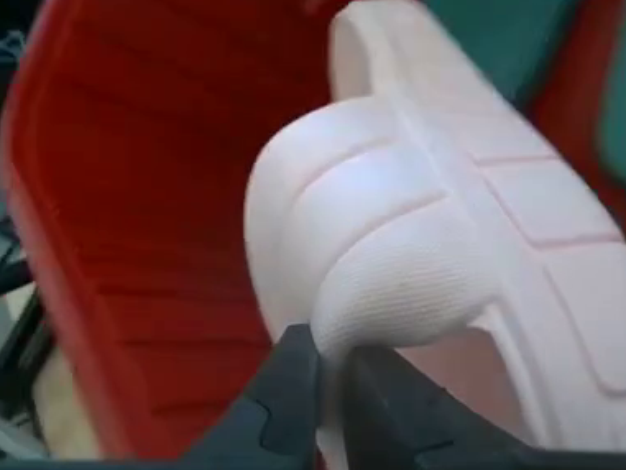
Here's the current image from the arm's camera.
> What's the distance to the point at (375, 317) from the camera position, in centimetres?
9.5 centimetres
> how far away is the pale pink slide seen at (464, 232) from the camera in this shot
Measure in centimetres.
10.0 centimetres
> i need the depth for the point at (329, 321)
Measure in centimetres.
9.8 centimetres
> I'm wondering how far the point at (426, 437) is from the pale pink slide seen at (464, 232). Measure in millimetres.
47 millimetres
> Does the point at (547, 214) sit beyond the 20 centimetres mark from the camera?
no
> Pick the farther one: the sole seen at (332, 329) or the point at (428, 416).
the sole seen at (332, 329)
